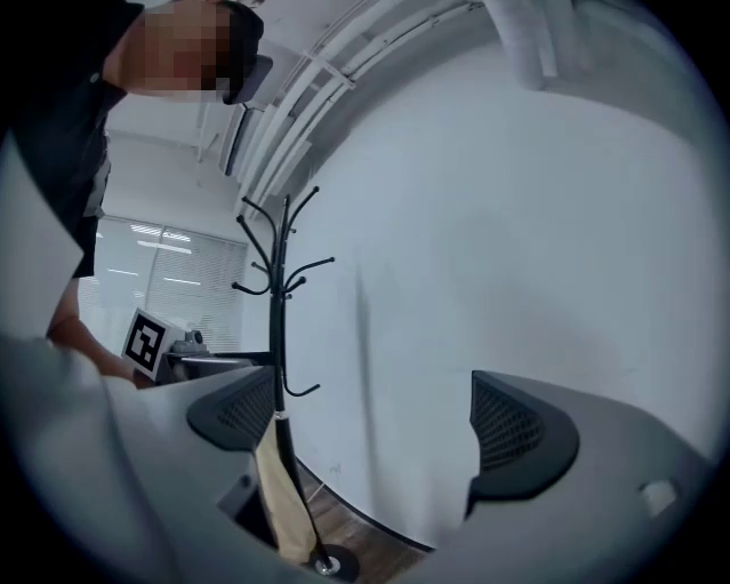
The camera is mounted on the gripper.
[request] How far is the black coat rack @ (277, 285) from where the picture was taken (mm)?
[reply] 510 mm
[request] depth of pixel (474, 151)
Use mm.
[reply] 456 mm
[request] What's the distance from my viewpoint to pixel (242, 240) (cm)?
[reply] 189.0 cm
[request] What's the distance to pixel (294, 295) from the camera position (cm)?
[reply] 134.1 cm
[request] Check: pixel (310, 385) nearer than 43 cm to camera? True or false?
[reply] false
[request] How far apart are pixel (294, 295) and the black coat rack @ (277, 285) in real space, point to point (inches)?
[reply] 34.8 in
